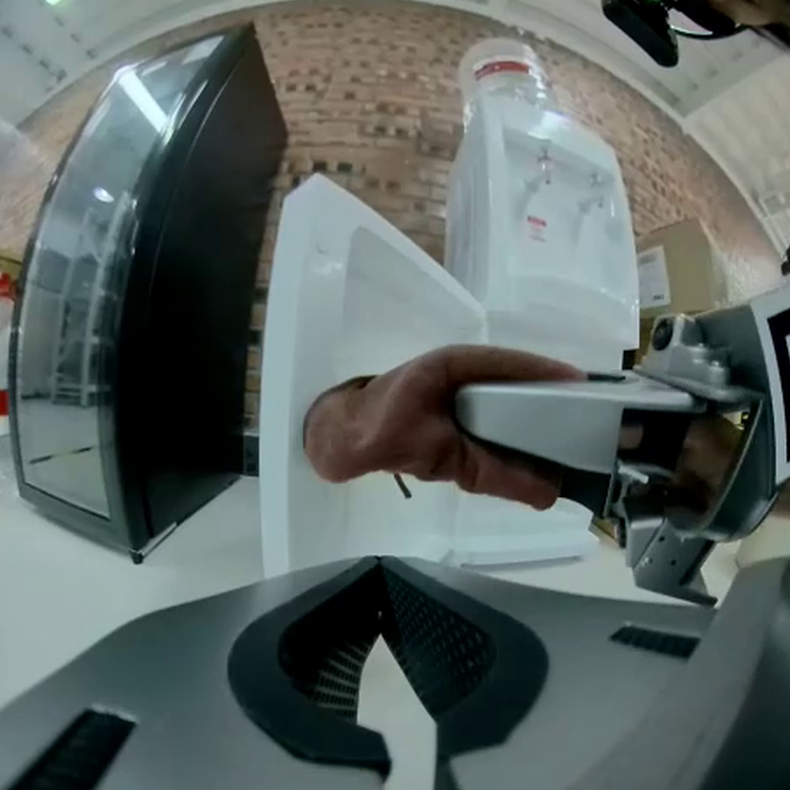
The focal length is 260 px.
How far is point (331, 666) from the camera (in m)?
0.067
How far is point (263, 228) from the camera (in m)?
0.598
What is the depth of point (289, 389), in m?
0.127
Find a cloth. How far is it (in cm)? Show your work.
Location: (396, 438)
Edges: (432, 481), (449, 347)
Span in pixels = √((449 - 432)² + (481 - 347)²) = 135 px
Physical span ≈ 7.0 cm
Depth = focal length · physical span / span in pixels = 260 · 7.0 / 135 = 13.5 cm
